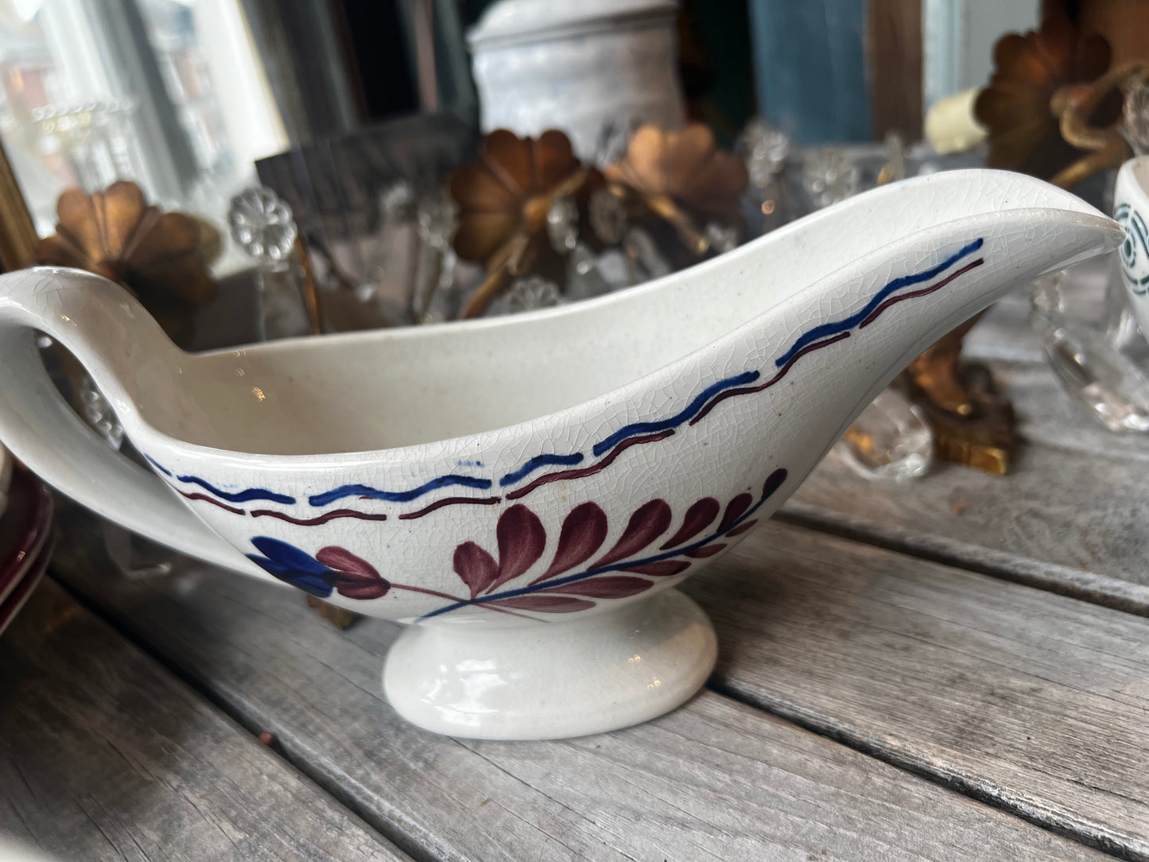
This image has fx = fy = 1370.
Before I go further, how long is the pedestal foot of gravy boat seen at (553, 670)? In m, please. Just the number.
Answer: 0.065
